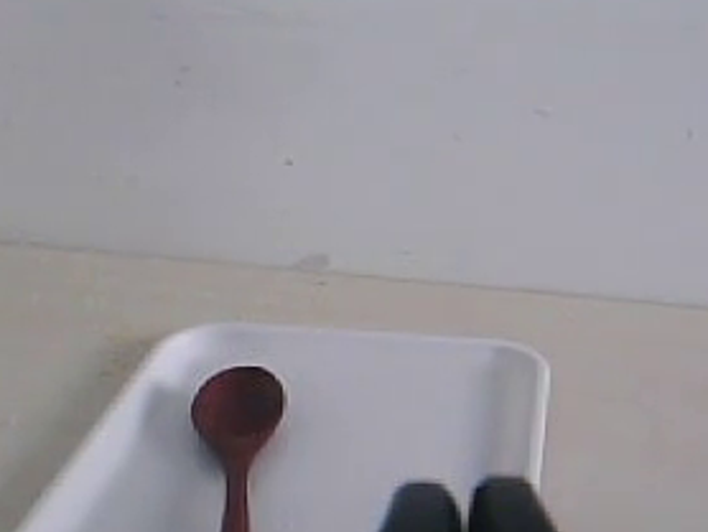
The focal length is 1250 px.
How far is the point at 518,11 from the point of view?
63.2 centimetres

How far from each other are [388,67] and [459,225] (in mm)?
98

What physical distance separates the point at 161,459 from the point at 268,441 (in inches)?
1.83

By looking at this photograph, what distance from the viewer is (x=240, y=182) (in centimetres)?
72.4

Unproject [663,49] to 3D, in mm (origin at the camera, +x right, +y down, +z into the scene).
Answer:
(156, -109, 620)

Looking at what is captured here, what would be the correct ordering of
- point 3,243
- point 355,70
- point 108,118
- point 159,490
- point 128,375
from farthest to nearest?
point 3,243 > point 108,118 > point 355,70 > point 128,375 > point 159,490

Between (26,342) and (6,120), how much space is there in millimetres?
150

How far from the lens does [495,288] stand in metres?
0.710

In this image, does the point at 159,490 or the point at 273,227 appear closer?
the point at 159,490

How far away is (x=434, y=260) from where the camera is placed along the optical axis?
714 mm

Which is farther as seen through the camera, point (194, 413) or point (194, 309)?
point (194, 309)

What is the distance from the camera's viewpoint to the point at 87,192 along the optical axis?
2.479 feet

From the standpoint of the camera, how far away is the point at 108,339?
0.665 m

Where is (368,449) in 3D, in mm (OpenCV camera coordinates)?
(6, 81, 559)

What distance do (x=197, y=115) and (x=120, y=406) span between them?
197 mm

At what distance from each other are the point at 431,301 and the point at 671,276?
0.437 ft

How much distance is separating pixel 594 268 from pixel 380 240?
0.403 ft

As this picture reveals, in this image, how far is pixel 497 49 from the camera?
0.644 meters

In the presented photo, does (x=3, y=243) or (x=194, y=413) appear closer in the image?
(x=194, y=413)

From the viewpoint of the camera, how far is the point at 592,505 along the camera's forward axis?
51.7cm

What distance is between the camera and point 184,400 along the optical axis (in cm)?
60.2

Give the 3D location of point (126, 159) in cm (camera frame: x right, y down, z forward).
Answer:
(-13.0, -6.2, 73.7)

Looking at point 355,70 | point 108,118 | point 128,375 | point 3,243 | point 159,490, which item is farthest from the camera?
point 3,243
